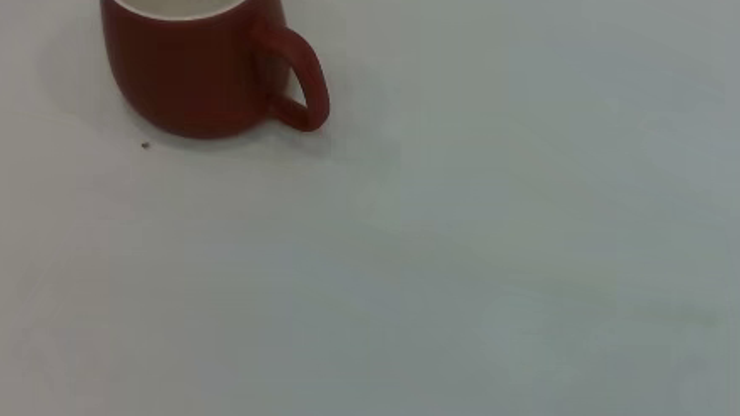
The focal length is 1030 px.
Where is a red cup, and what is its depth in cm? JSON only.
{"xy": [201, 51], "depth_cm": 52.2}
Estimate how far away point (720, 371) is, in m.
0.537
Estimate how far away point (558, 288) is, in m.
0.554
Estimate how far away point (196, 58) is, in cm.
52.6
